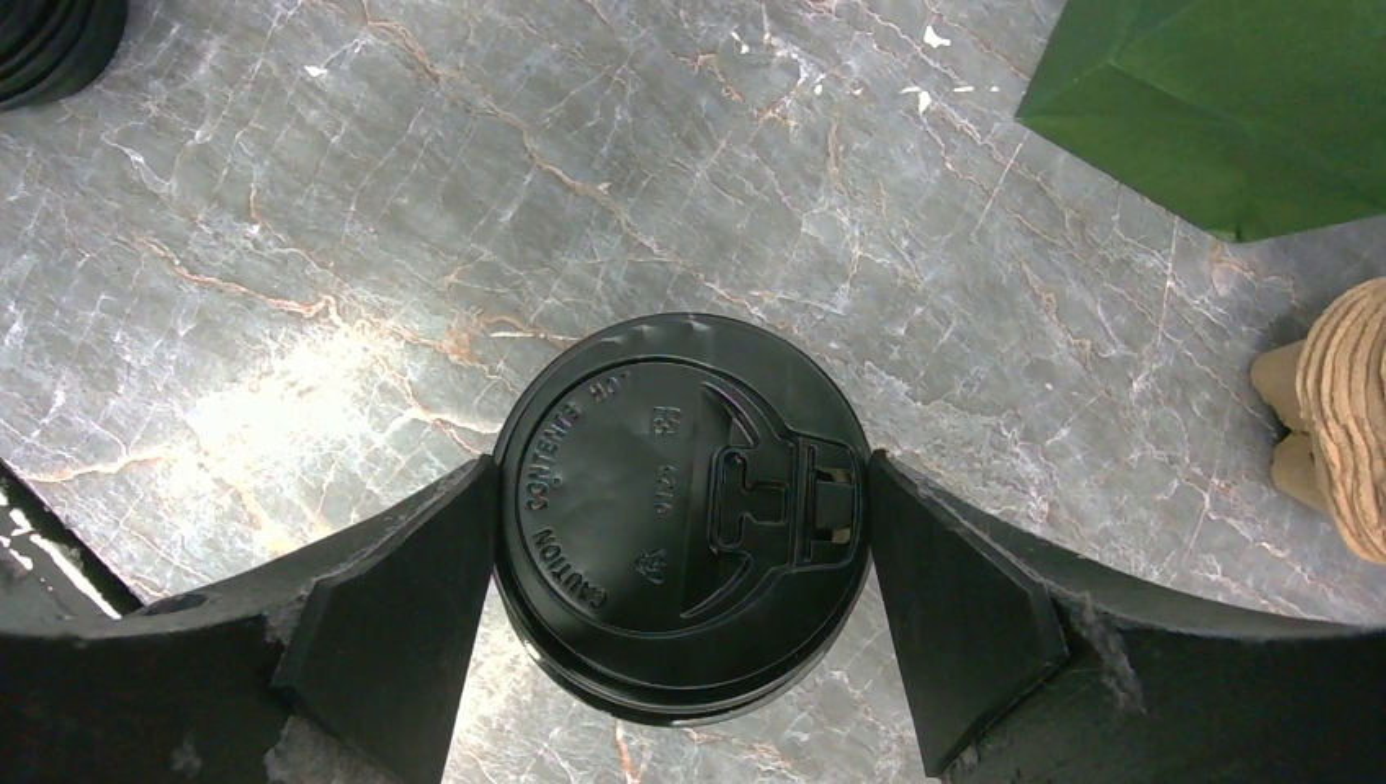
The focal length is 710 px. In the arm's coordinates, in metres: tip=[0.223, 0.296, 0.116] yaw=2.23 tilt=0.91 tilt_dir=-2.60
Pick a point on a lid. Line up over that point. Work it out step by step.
Lid: at (680, 559)
Going straight down, the gripper lands at: (681, 473)
Offset right in the image ≈ -0.001 m
Offset up in the image ≈ -0.018 m
Image right, in the arm's axes = (cos(yaw), sin(yaw)) = (cos(2.23), sin(2.23)) = (-0.612, 0.790)
Image up, in the arm's axes = (-sin(yaw), cos(yaw)) = (-0.790, -0.612)
Move = offset right × image right + offset up × image up = -0.001 × (-0.612, 0.790) + (-0.018) × (-0.790, -0.612) = (0.015, 0.010) m
Target = tip + move = (0.223, 0.296) + (0.015, 0.010) = (0.238, 0.306) m
Length of the move = √(0.015² + 0.010²) = 0.018 m
Already lined up (within 0.02 m)? 0.018 < 0.02, so yes
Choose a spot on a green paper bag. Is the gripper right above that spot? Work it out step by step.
Green paper bag: at (1215, 97)
Going straight down, the gripper lands at: (681, 473)
Offset right in the image ≈ 0.174 m
Offset up in the image ≈ 0.110 m
Image right, in the arm's axes = (cos(yaw), sin(yaw)) = (cos(2.23), sin(2.23)) = (-0.612, 0.790)
Image up, in the arm's axes = (-sin(yaw), cos(yaw)) = (-0.790, -0.612)
Move = offset right × image right + offset up × image up = 0.174 × (-0.612, 0.790) + 0.110 × (-0.790, -0.612) = (-0.193, 0.070) m
Target = tip + move = (0.223, 0.296) + (-0.193, 0.070) = (0.030, 0.366) m
Length of the move = √((-0.193)² + 0.070²) = 0.205 m
Lined up (within 0.02 m)? 0.205 ≥ 0.02, so no
